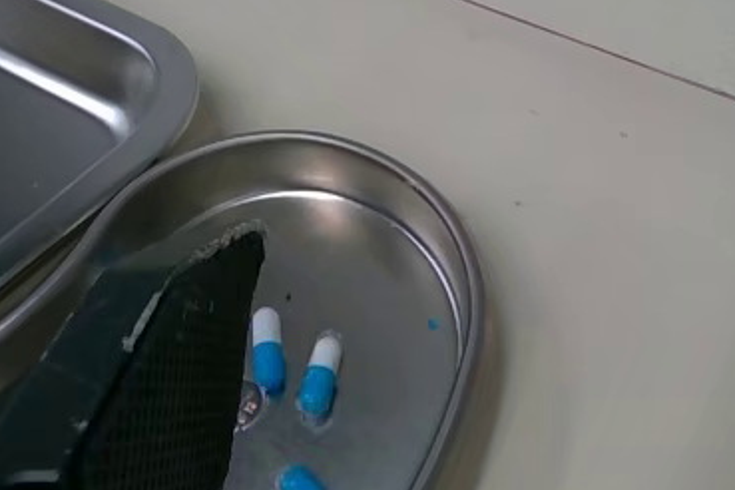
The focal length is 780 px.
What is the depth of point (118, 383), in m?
0.06
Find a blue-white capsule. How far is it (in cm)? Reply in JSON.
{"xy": [315, 395], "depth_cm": 18.7}
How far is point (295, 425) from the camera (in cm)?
18.8
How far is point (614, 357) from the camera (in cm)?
19.8
